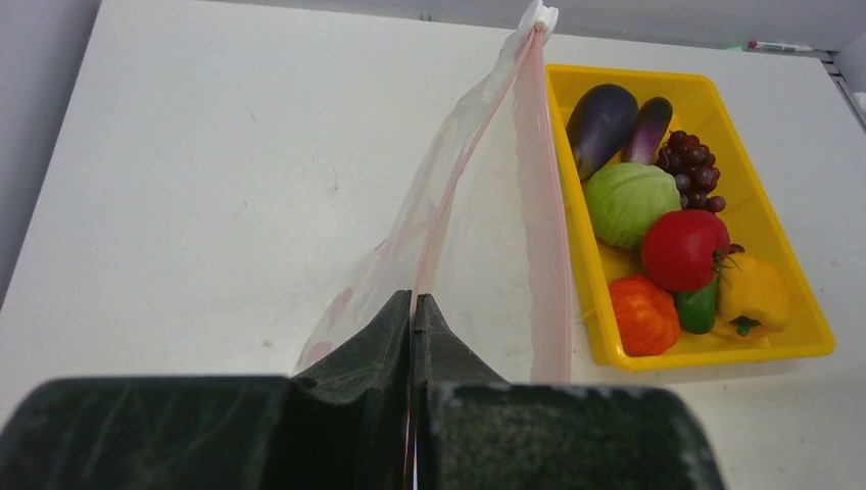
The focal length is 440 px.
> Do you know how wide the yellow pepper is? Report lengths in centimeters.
7.0 centimeters
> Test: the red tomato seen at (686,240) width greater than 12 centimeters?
no
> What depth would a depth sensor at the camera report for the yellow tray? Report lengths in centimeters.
49.7 centimeters
